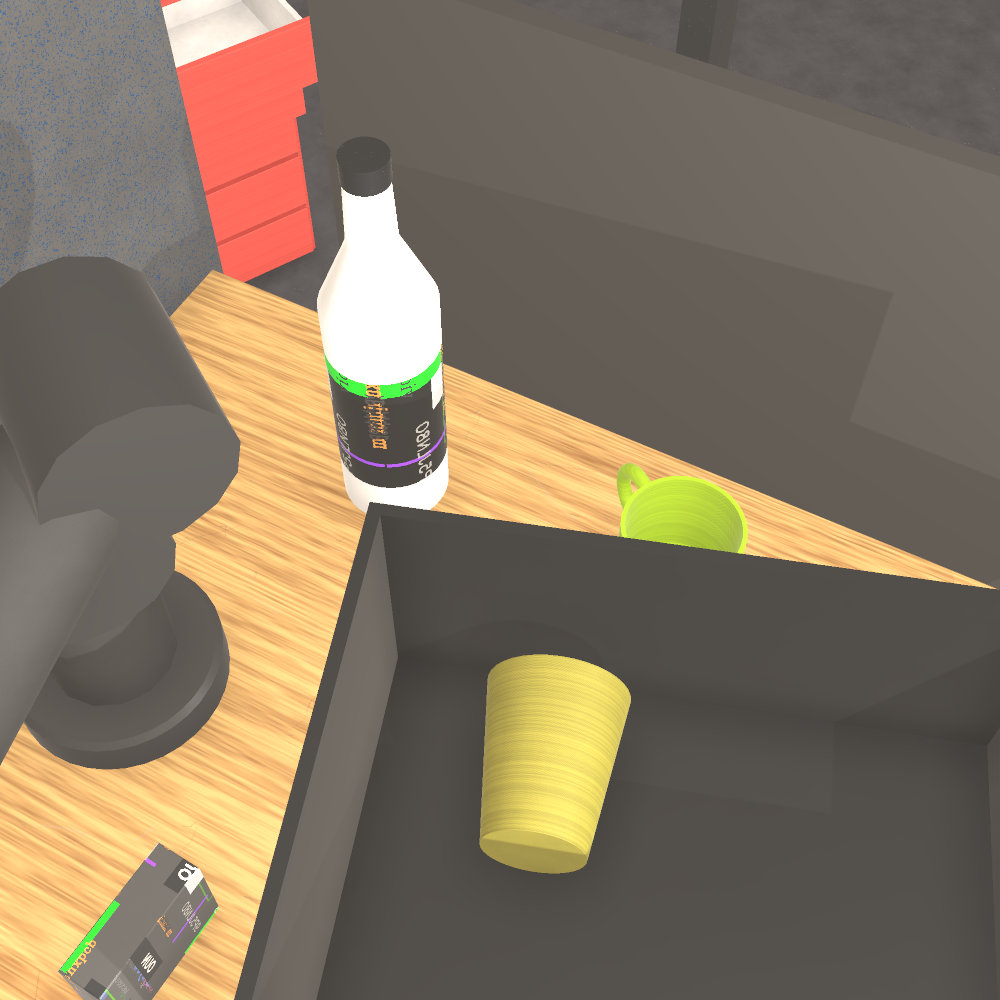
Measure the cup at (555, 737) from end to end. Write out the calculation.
Physical size ≈ 12.5 cm
Opposite edges: (549, 872), (560, 656)
Apparent size = √((560 - 549)² + (872 - 656)²) = 216 px
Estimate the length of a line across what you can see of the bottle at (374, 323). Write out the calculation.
Physical size ≈ 7.3 cm
Opposite edges: (320, 327), (440, 320)
Apparent size = √((440 - 320)² + (327 - 320)²) = 120 px
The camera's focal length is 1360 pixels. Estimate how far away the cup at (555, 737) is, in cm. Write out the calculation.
Distance = focal length × physical size / apparent size = 1360 × 12.5 / 216 = 78.7 cm
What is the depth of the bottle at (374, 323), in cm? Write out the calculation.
Distance = focal length × physical size / apparent size = 1360 × 7.3 / 120 = 82.7 cm
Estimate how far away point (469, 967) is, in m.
0.786
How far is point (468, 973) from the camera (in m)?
0.784
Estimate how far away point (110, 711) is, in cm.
84.4
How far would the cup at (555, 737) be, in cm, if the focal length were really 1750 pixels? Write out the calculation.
Distance = focal length × physical size / apparent size = 1750 × 12.5 / 216 = 101.3 cm
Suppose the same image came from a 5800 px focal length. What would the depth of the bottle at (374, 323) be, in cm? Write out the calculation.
Distance = focal length × physical size / apparent size = 5800 × 7.3 / 120 = 352.8 cm
